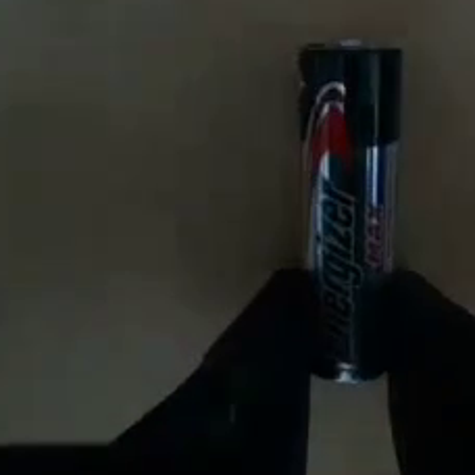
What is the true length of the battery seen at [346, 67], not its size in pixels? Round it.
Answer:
~0.05 m
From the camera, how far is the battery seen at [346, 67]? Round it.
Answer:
~0.09 m
